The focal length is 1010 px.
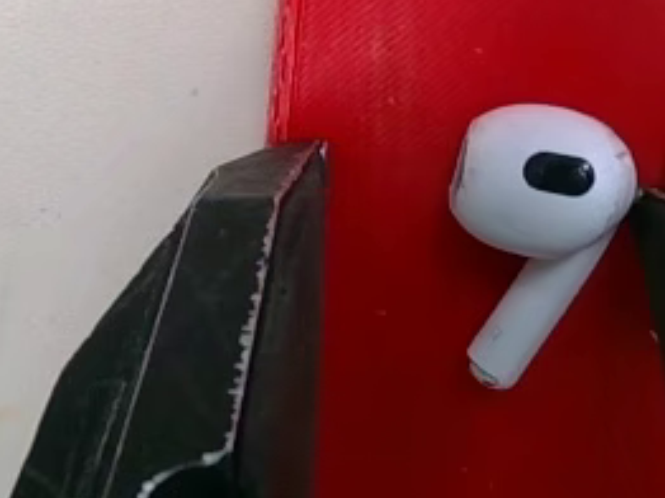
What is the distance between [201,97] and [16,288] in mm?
30

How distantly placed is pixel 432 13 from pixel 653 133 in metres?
0.03

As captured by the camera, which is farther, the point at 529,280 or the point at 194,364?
the point at 529,280

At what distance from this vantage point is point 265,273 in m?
0.07

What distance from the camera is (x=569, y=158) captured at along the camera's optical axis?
0.09 metres

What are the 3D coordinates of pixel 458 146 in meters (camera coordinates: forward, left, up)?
(0.104, -0.013, 0.011)

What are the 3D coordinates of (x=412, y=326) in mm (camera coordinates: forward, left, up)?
(109, -9, -8)

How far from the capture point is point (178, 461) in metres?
0.06

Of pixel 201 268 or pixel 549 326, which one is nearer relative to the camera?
pixel 201 268

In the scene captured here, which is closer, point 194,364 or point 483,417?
point 194,364

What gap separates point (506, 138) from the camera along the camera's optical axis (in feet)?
0.31

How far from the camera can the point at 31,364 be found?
0.379ft

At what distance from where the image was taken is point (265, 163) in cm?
9.9

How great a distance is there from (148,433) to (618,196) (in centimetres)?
5.1

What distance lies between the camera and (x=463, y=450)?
11.0 cm

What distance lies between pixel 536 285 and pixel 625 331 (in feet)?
0.04

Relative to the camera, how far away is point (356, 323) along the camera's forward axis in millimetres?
110
